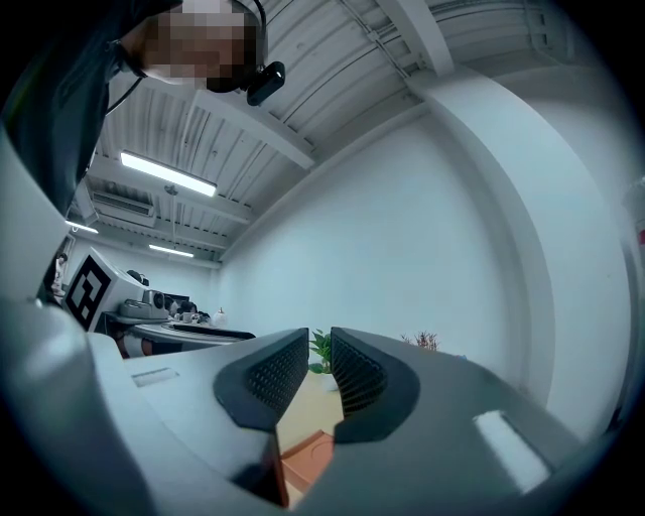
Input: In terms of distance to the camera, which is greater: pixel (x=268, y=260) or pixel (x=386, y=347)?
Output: Pixel (x=268, y=260).
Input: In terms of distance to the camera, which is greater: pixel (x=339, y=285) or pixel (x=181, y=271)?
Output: Pixel (x=181, y=271).
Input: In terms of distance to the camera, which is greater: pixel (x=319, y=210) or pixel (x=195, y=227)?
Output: Pixel (x=195, y=227).
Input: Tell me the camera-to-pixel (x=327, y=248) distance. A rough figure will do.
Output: Roughly 1.4 m.
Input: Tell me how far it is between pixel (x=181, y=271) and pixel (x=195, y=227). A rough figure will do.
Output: Roughly 1.7 m.
